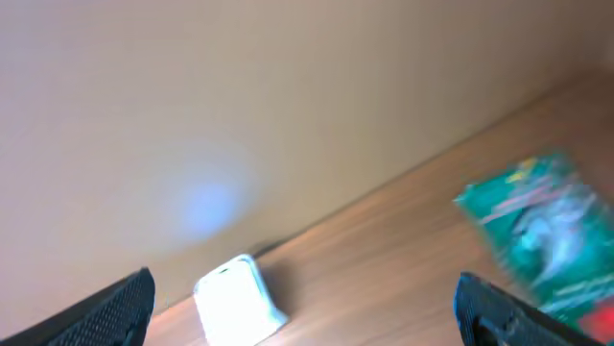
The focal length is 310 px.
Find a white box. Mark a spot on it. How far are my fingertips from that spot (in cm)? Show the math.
Where the fingertips would meet: pixel (303, 286), depth ≈ 9.5 cm
White box: pixel (235, 300), depth ≈ 52.1 cm
Ahead = object depth − fingertip depth = 52.1 − 9.5 = 42.6 cm
Right of the fingertips ≈ -11.5 cm
Down from the fingertips ≈ 18.0 cm
Distance = √(ahead² + right² + down²) = √(42.6² + (-11.5)² + 18.0²) = 47.7 cm
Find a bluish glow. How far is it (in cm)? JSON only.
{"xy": [206, 206], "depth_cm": 49.7}
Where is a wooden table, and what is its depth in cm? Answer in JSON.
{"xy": [384, 259], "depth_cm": 51.4}
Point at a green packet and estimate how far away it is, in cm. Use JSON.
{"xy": [537, 241], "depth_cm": 41.0}
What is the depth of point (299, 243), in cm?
61.0
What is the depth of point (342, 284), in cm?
52.3
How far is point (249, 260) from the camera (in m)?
0.55
